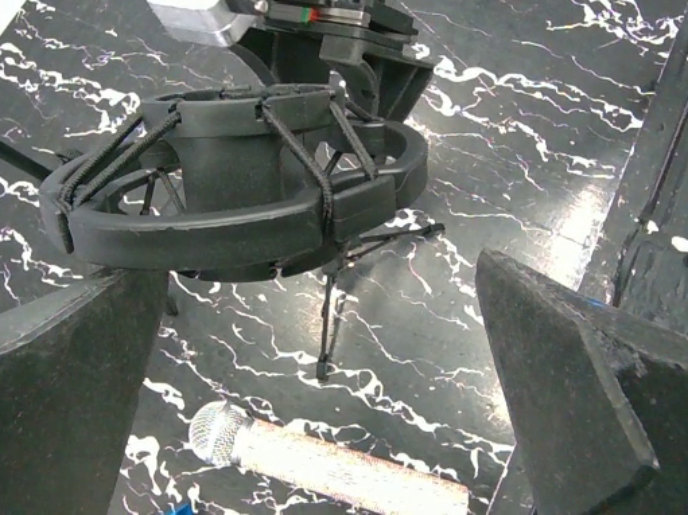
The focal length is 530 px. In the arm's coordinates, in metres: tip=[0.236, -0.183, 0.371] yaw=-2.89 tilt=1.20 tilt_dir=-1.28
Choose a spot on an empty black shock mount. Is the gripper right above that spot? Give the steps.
Empty black shock mount: pixel (229, 186)
Where the gripper would land: (321, 260)
Gap right in the image ≈ -0.013 m
Gap up in the image ≈ 0.005 m
Image right, in the arm's axes = (cos(yaw), sin(yaw)) = (cos(-2.89), sin(-2.89)) = (-0.969, -0.249)
Image up, in the arm's axes = (-sin(yaw), cos(yaw)) = (0.249, -0.969)
Move = gap right × image right + gap up × image up = -0.013 × (-0.969, -0.249) + 0.005 × (0.249, -0.969) = (0.014, -0.002) m
Target = tip + move = (0.236, -0.183) + (0.014, -0.002) = (0.250, -0.185) m
Length of the move = √(0.014² + (-0.002)²) = 0.014 m
Lined up (within 0.02 m)? 0.014 < 0.02, so yes
